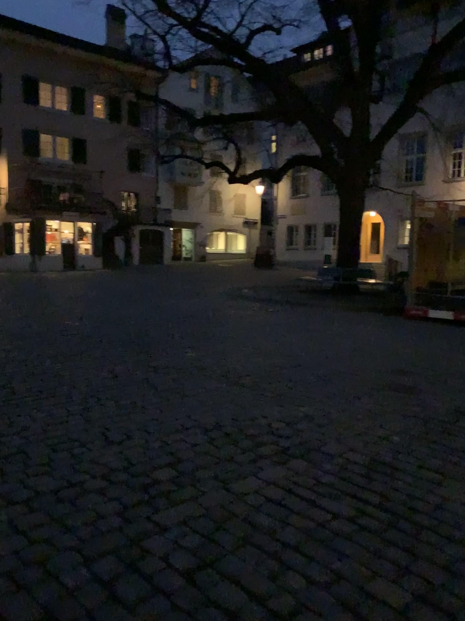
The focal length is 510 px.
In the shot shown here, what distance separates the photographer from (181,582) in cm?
207

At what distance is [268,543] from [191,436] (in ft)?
4.43

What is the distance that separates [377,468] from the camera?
10.4 ft

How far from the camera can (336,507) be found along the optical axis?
2693 mm

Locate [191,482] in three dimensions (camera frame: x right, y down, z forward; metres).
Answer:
(-0.23, 1.02, 2.92)

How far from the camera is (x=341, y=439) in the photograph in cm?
363

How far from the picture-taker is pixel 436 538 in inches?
96.1

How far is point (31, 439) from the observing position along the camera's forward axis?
345cm

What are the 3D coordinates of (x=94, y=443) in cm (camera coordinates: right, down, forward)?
(-91, 93, 341)

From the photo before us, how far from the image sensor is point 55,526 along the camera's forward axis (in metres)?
2.44

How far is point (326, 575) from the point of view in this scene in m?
2.13

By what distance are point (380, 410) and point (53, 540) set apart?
285 centimetres

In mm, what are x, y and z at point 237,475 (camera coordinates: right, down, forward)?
(34, 1012, 3027)

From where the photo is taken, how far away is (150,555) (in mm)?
2242

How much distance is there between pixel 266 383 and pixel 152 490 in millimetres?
2293
